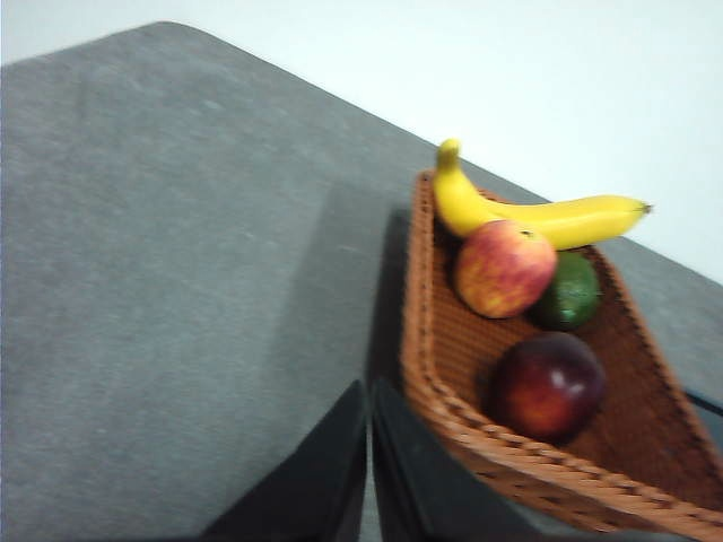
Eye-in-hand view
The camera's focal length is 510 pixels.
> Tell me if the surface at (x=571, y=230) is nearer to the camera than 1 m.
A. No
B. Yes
B. Yes
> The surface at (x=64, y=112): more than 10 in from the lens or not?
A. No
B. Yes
B. Yes
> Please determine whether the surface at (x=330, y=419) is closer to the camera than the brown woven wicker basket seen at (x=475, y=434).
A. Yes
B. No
A. Yes
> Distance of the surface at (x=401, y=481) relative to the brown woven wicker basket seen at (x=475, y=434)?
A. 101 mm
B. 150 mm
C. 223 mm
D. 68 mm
B. 150 mm
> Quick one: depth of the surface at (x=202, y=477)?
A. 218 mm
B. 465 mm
A. 218 mm
